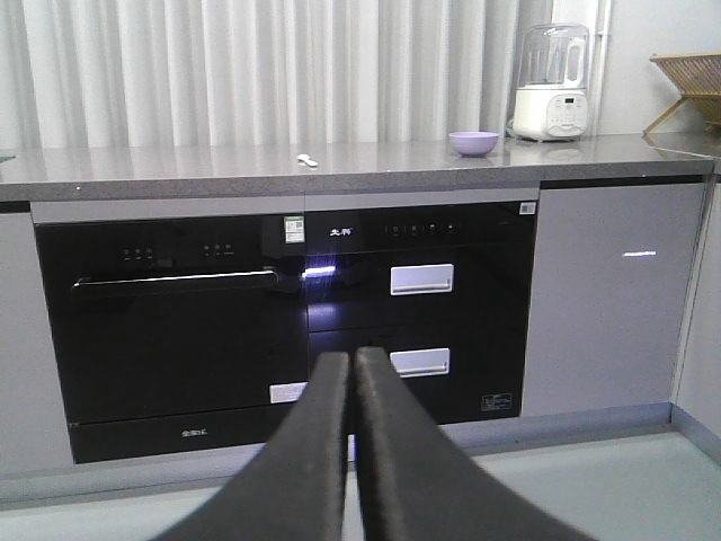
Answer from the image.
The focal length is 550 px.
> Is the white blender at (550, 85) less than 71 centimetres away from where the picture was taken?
No.
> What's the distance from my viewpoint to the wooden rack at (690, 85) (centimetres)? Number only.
187.7
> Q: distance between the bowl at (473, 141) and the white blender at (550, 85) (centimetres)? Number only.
50.4
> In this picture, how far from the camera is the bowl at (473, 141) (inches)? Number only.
57.2
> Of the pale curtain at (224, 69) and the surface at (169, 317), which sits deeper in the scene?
pale curtain at (224, 69)
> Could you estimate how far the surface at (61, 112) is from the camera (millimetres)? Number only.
1773
